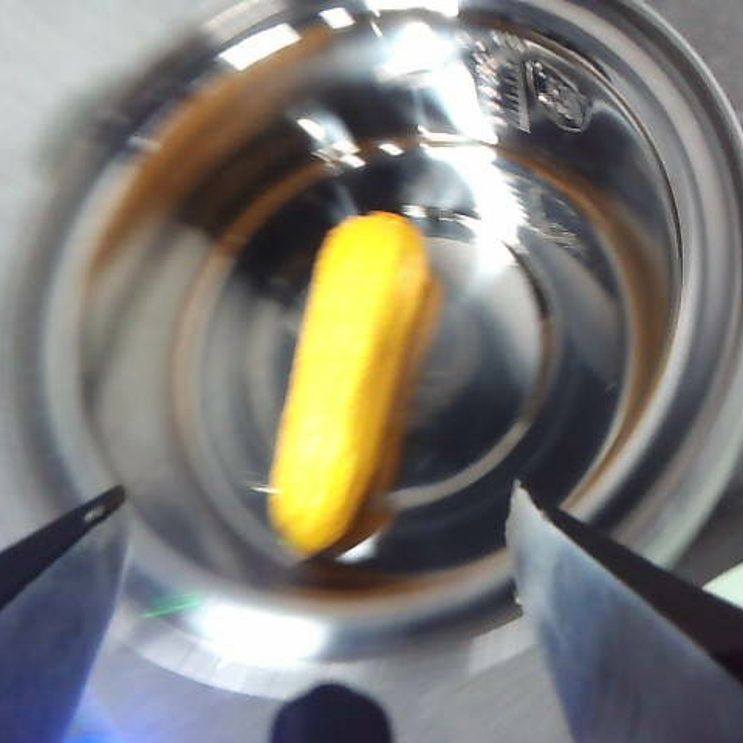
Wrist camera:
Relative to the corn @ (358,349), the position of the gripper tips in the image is lower.
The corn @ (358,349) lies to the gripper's right.
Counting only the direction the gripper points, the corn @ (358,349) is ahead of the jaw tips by 10.9 centimeters.
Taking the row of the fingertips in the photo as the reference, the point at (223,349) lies above it.
